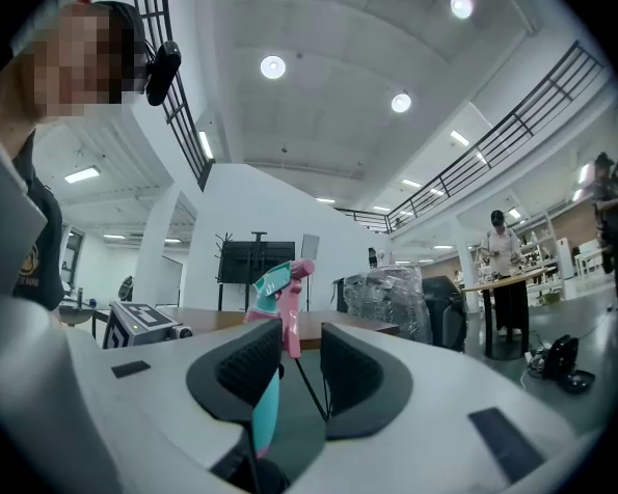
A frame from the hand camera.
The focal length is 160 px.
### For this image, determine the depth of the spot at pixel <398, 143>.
That's 358 cm.

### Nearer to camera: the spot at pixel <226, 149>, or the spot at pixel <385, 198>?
The closer one is the spot at pixel <226, 149>.

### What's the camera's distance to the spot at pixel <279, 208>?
It's about 271 cm away.

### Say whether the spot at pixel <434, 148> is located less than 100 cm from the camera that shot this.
no

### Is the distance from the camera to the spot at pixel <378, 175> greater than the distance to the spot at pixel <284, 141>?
yes

